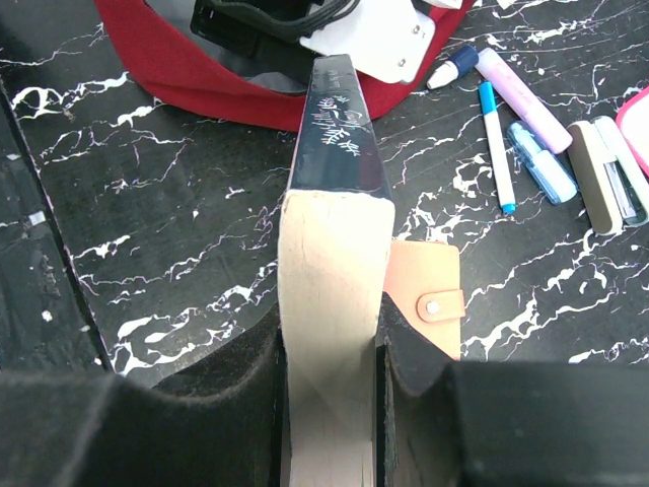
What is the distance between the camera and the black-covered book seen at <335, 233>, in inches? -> 3.4 inches
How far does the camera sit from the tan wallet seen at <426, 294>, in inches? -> 13.4 inches
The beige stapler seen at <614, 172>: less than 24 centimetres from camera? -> no
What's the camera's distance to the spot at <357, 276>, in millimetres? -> 90 millimetres
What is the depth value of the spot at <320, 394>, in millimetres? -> 101 millimetres
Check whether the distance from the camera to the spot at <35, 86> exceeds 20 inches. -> no
